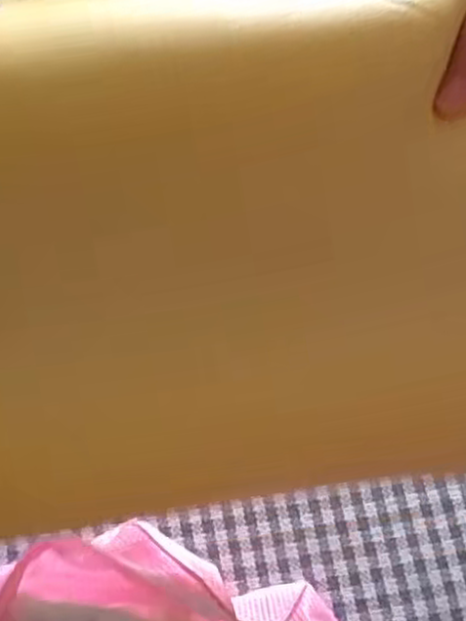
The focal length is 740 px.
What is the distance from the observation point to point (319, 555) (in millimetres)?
607

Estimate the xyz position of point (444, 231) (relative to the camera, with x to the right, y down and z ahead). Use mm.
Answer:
(104, -35, 406)

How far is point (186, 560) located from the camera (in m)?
0.523

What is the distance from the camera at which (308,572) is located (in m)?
0.599

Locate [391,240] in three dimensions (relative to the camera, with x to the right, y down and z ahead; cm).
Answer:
(7.8, -3.1, 40.3)

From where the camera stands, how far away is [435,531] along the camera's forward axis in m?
0.624

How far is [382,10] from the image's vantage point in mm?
341

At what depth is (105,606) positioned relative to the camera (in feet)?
1.578

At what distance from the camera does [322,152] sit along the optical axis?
368 mm

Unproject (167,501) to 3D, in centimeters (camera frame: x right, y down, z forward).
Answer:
(-4.0, 11.6, 43.4)

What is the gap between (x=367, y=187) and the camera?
0.384 m

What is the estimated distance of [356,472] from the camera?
46.7 centimetres
